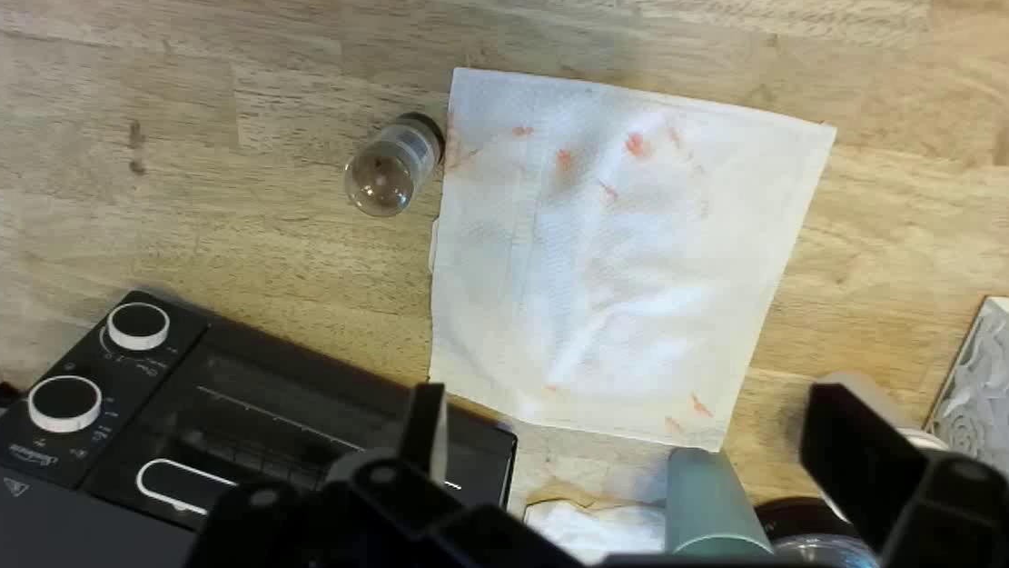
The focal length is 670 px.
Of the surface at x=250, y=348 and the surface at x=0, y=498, the surface at x=0, y=498 is higher.
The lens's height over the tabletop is 49.5 cm.
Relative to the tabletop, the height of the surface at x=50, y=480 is 20.6 cm.
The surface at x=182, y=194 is 0.0 cm above the tabletop.
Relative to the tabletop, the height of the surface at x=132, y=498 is 19.9 cm.
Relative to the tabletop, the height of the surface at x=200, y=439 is 13.8 cm.
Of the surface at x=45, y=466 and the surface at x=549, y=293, the surface at x=45, y=466 is higher.
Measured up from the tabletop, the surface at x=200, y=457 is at 15.1 cm.
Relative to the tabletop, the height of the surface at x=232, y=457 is 14.1 cm.
